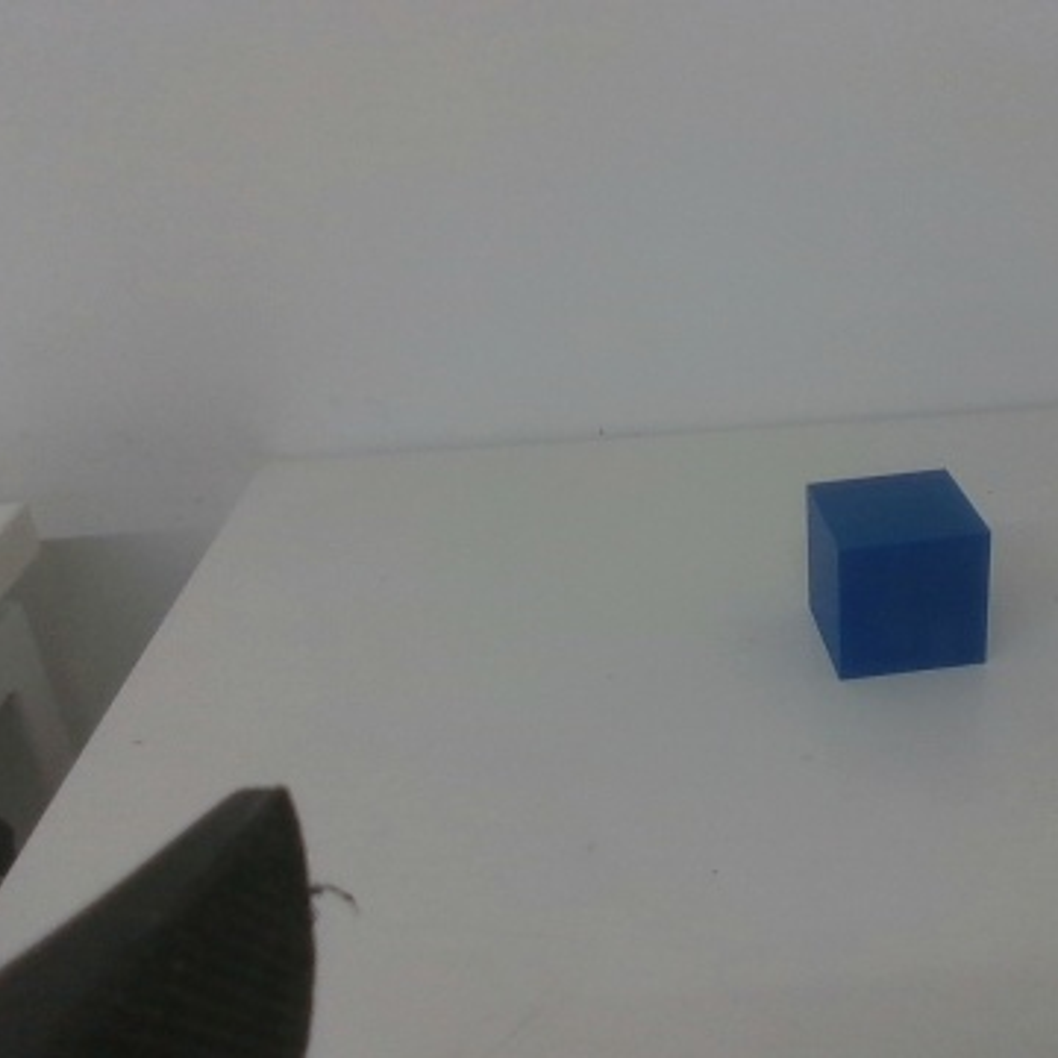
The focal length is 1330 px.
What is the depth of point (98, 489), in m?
0.67
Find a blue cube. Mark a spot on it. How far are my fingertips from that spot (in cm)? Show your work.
Where the fingertips would meet: pixel (738, 855), depth ≈ 11.9 cm
Blue cube: pixel (894, 574), depth ≈ 42.5 cm
Ahead = object depth - fingertip depth = 42.5 - 11.9 = 30.6 cm
Right of the fingertips ≈ 6.0 cm
Down from the fingertips ≈ -1.6 cm
Distance = √(ahead² + right² + down²) = √(30.6² + 6.0² + (-1.6)²) = 31.2 cm
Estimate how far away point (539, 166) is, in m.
0.60
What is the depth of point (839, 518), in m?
0.44
